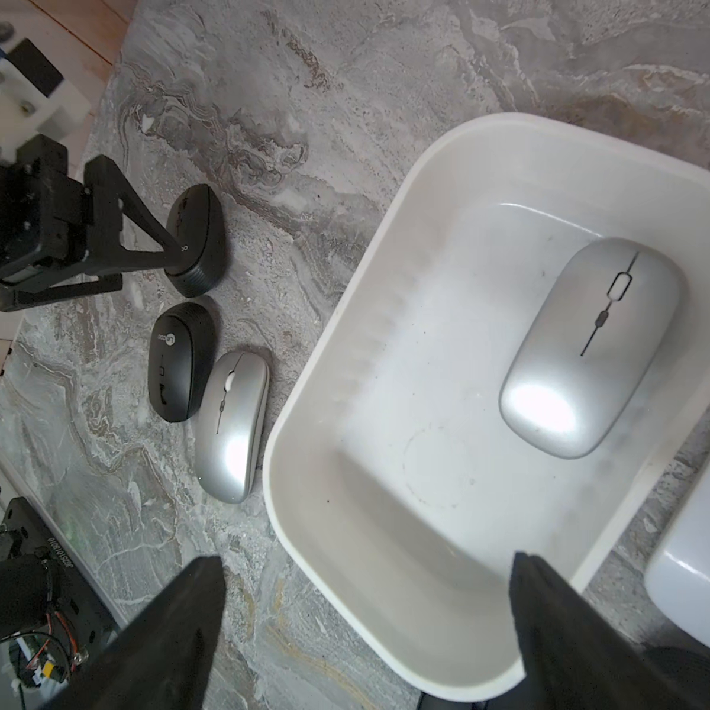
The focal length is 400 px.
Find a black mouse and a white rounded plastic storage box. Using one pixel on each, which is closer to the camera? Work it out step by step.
Black mouse: at (181, 344), depth ≈ 32.6 cm
White rounded plastic storage box: at (410, 494), depth ≈ 25.8 cm
Compare the depths: 25.8 < 32.6
Answer: white rounded plastic storage box
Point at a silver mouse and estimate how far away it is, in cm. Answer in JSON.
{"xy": [600, 326], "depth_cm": 20.4}
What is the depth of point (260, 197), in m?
0.346
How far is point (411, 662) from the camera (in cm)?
18.7
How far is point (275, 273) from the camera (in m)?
0.330
